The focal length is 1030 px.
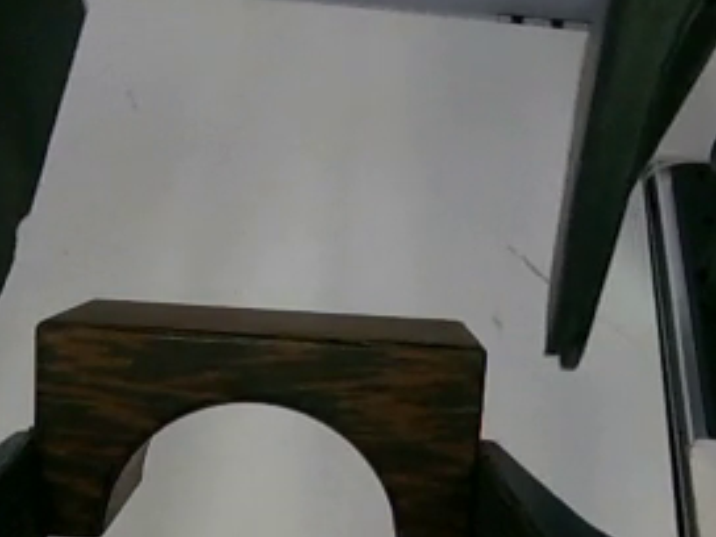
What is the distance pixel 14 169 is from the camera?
0.543 ft

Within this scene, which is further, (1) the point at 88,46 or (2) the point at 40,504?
(1) the point at 88,46

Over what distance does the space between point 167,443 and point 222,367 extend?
0.403 m

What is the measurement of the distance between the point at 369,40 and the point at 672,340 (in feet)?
1.002

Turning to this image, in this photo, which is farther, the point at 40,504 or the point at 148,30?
the point at 148,30

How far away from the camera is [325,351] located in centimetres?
13.7

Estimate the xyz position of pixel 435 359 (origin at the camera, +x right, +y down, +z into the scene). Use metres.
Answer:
(0.010, 0.012, 0.138)

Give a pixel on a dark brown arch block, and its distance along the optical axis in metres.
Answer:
[259, 367], 0.138 metres

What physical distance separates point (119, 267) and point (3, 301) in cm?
6.8

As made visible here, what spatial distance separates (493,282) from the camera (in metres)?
0.612

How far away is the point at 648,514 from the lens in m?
0.523

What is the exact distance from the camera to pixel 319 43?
73.9 centimetres

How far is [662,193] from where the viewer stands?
0.659m

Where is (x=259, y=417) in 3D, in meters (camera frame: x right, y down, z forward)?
(-0.052, 0.079, 0.540)

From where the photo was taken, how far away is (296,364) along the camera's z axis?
13.8 centimetres

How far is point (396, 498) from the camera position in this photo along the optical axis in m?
0.140

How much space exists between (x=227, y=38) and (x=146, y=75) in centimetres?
6.8

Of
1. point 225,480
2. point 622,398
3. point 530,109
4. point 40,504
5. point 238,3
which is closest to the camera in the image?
point 40,504
